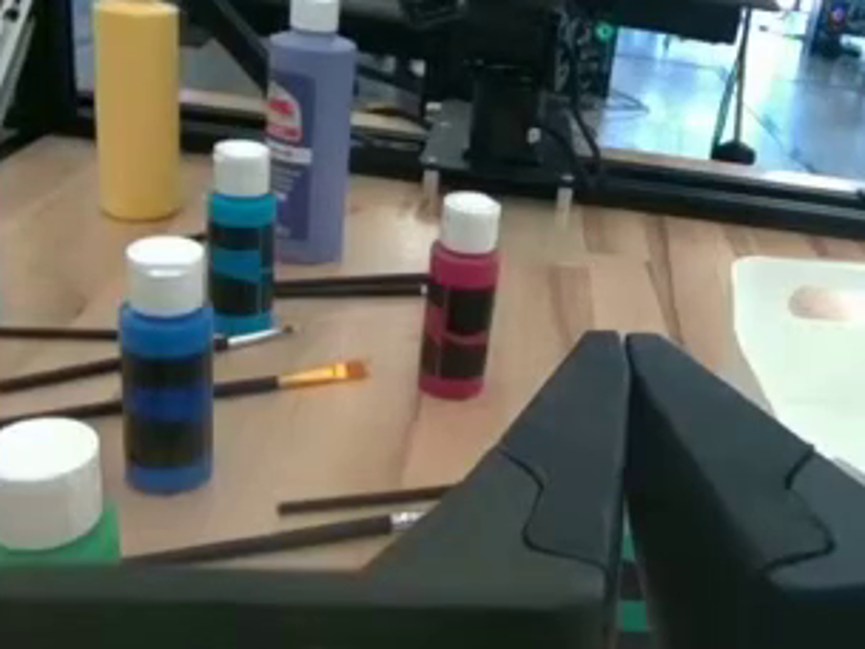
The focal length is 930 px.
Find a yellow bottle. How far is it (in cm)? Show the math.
Position in the image: (135, 21)
Edges: (95, 88), (177, 87)
Span in pixels = sqrt((177 - 95)^2 + (88 - 87)^2) = 82 px
Physical span ≈ 4.8 cm
Distance from the camera = focal length * physical span / span in pixels = 930 * 4.8 / 82 = 54.4 cm
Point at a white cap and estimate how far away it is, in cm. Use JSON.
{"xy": [38, 462], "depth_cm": 23.0}
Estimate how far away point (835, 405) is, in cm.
49.7
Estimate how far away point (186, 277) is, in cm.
34.0
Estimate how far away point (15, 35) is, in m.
0.671
